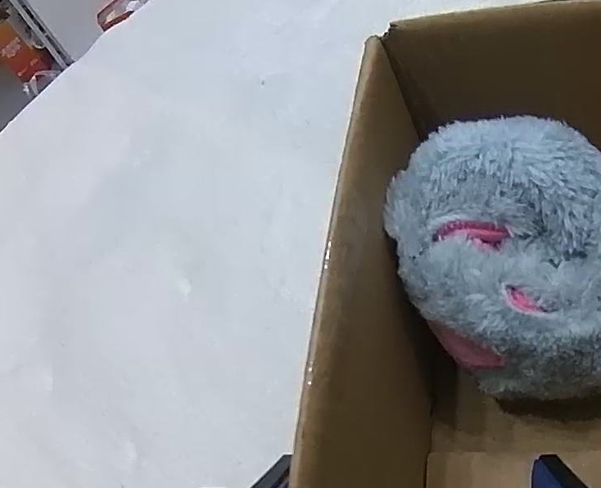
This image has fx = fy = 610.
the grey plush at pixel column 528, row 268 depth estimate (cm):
15.9
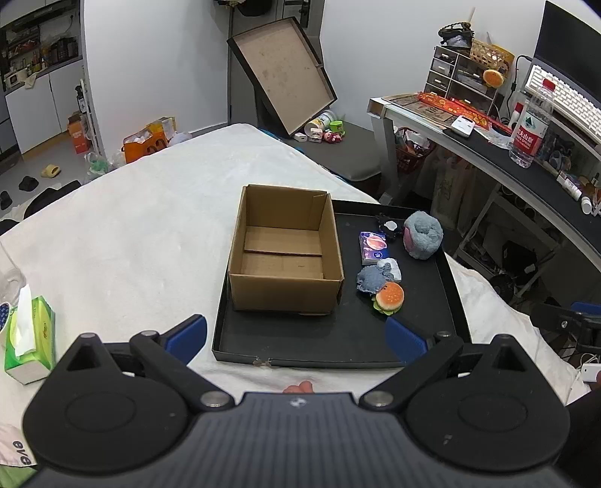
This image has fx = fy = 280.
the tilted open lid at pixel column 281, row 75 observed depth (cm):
85.7
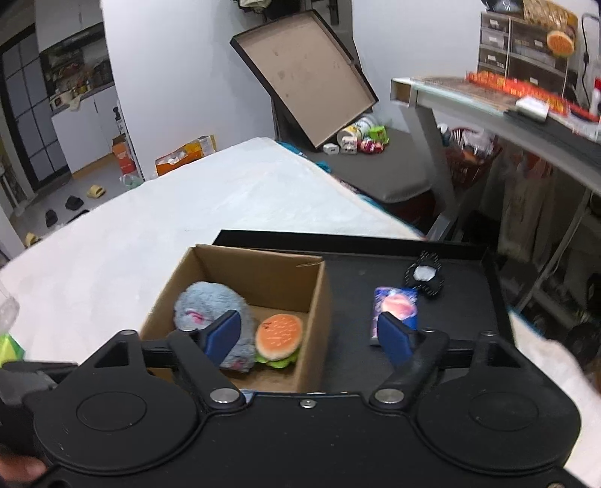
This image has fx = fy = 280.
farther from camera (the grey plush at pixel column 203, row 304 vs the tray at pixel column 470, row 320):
tray
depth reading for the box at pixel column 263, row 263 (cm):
29.0
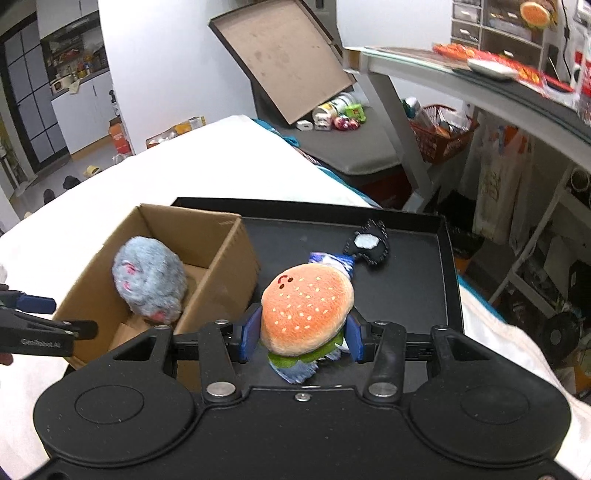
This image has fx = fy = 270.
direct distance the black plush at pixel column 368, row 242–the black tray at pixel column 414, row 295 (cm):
8.7
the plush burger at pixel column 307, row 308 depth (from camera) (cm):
11.9
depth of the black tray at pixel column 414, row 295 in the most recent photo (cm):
29.6
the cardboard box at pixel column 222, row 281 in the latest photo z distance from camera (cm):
22.8
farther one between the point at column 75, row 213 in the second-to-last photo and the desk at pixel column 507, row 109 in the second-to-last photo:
point at column 75, row 213 in the second-to-last photo
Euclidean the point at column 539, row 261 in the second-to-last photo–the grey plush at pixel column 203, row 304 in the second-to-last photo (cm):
70.2
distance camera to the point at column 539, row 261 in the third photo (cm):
50.3
